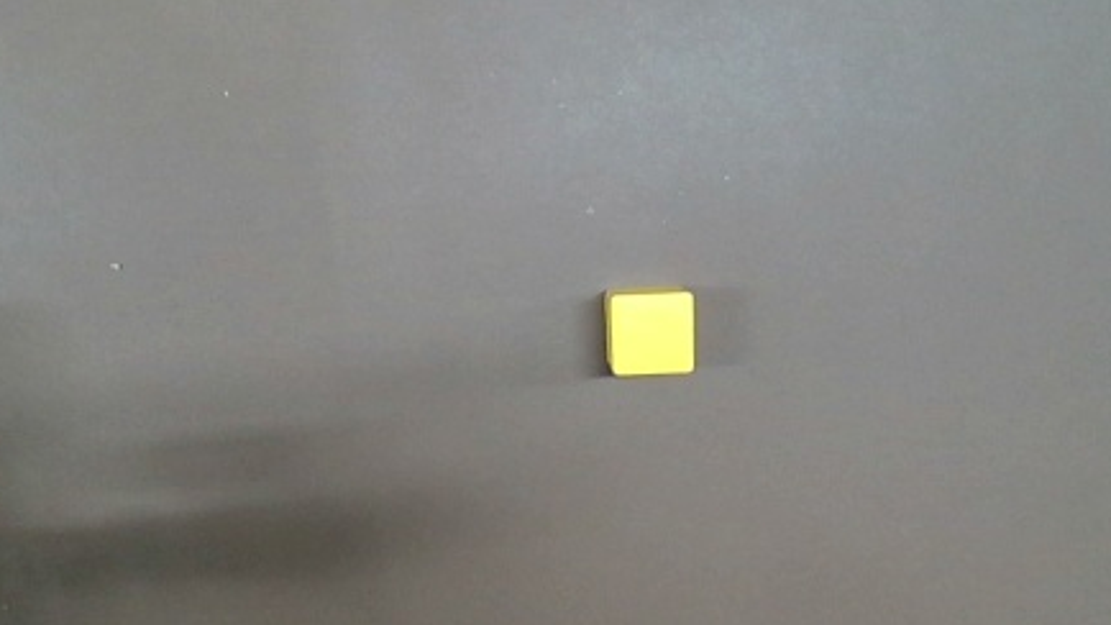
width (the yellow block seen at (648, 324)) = 5.3 cm
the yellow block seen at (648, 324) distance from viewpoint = 60.8 cm
